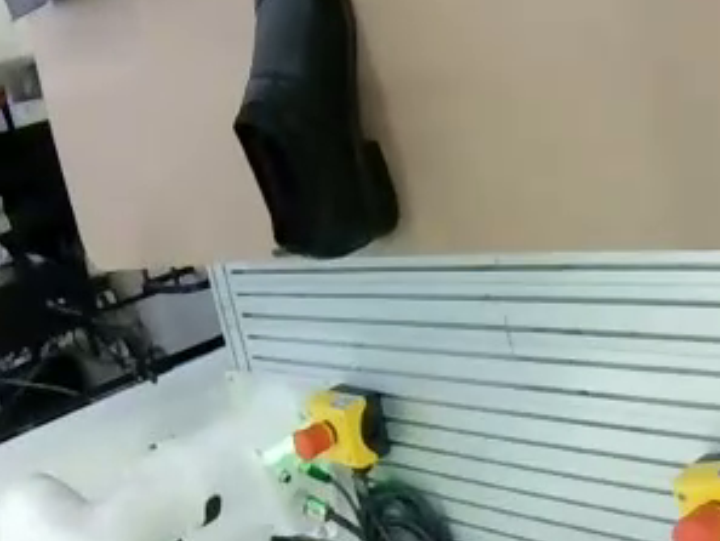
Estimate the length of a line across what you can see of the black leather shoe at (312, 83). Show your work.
Real span ≈ 8.8 cm
Opposite edges: (243, 100), (354, 74)
Apparent span = √((354 − 243)² + (100 − 74)²) = 114 px
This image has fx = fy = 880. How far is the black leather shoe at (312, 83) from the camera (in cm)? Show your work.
Depth = focal length × real span / apparent span = 880 × 8.8 / 114 = 67.9 cm
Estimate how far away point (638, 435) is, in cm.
78.1
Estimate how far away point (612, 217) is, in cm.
55.8
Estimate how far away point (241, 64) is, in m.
0.759
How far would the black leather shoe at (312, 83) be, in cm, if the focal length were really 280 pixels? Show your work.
Depth = focal length × real span / apparent span = 280 × 8.8 / 114 = 21.6 cm
